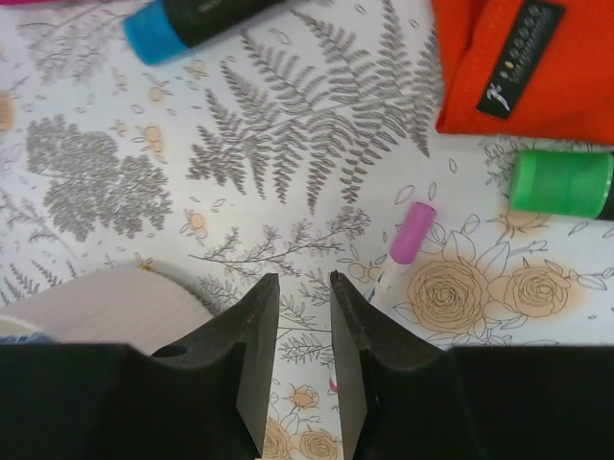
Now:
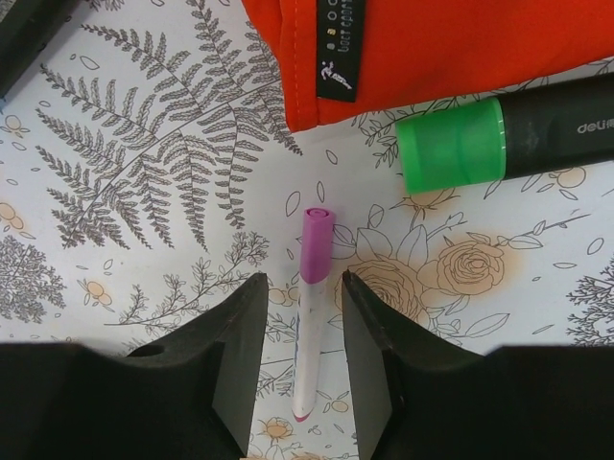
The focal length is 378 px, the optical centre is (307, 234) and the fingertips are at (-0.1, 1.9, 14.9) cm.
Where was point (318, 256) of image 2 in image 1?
[410, 244]
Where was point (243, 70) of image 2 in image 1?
[406, 77]
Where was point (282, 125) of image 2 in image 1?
[422, 128]
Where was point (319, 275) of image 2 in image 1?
[406, 260]
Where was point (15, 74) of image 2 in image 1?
[216, 30]
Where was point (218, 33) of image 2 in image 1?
[398, 44]
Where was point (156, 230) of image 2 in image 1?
[276, 185]
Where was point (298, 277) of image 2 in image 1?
[385, 258]
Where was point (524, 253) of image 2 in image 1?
[588, 291]
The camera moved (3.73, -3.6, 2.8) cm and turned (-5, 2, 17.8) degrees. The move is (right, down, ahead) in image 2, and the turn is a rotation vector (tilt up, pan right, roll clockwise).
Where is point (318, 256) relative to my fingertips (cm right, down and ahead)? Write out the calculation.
Match in image 1: (410, 244)
Lens distortion: small
With the camera's turn undone = (410, 244) rotated by (5, -2, -17.8) degrees = (390, 182)
Shift in y = 182 - 256 = -74 px
Pixels from centre = 182 - 234 = -52 px
Depth = (focal length · move down - pixels from centre · move ahead) / shift = (378 · (-3.6) - (-52) · 2.8) / (-74) = (-1360.8 - (-145.6)) / (-74) = -1215.2 / (-74) = 16.4 cm
Right of the camera = (x - centre x) · depth / focal length = (318 - 307) · 16.4 / 378 = 0.5 cm
Down from the camera = (y - centre y) · depth / focal length = (256 - 234) · 16.4 / 378 = 1.0 cm
Offset = (right, down, depth) - fingertips = (0.5, 1.0, 16.4) - (-0.1, 1.9, 14.9) = (0.6, -0.9, 1.5) cm
Between the fingers? no
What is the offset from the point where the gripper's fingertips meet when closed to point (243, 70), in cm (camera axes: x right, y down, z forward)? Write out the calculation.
Match in image 1: (406, 77)
Lens distortion: small
With the camera's turn undone = (406, 77) rotated by (5, -2, -17.8) degrees = (337, 16)
Shift in x = 337 - 243 = 94 px
Pixels from centre = 337 - 307 = 30 px
Depth = (focal length · move right - pixels from centre · move ahead) / shift = (378 · 3.73 - 30 · 2.8) / 94 = (1409.94 - 84) / 94 = 1325.94 / 94 = 14.1 cm
Right of the camera = (x - centre x) · depth / focal length = (243 - 307) · 14.1 / 378 = -2.4 cm
Down from the camera = (y - centre y) · depth / focal length = (70 - 234) · 14.1 / 378 = -6.1 cm
Offset = (right, down, depth) - fingertips = (-2.4, -6.1, 14.1) - (-0.1, 1.9, 14.9) = (-2.3, -8.0, -0.8) cm
Between the fingers? no
